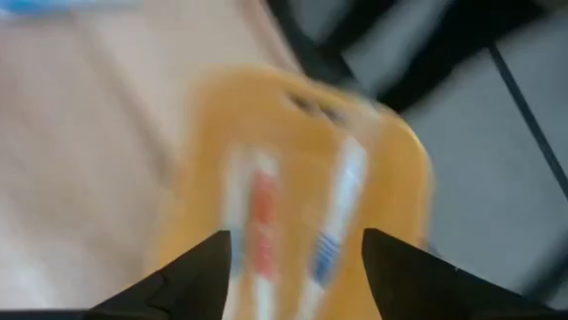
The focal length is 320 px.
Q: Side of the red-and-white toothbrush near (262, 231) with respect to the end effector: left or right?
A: Left.
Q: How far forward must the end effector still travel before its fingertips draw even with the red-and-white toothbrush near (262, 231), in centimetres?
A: 10.2 cm.
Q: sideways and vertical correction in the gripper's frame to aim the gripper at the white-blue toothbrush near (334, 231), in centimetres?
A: 3.1 cm right, then 4.9 cm down.
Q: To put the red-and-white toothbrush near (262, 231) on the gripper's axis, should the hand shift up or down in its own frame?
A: Down.
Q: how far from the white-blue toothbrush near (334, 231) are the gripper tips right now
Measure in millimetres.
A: 109 mm.
